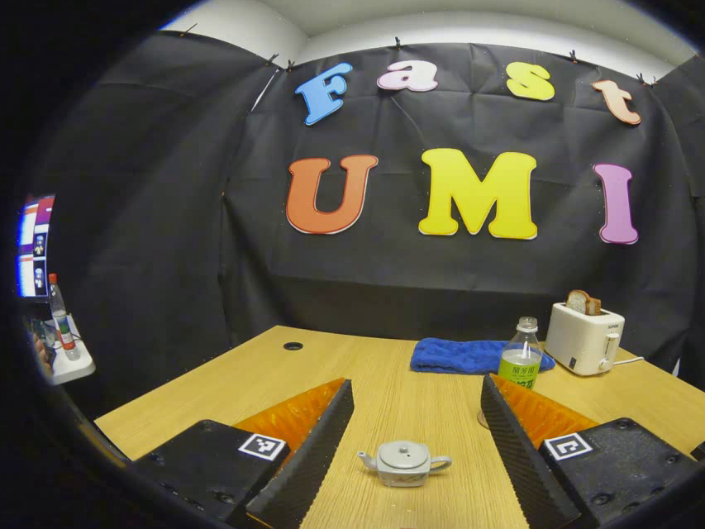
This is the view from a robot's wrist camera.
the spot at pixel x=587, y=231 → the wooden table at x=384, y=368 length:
68.0 cm
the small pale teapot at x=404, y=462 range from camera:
18.2 cm
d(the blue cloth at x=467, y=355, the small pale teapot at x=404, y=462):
39.4 cm
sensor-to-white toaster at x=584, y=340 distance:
35.0 cm
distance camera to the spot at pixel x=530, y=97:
56.4 cm
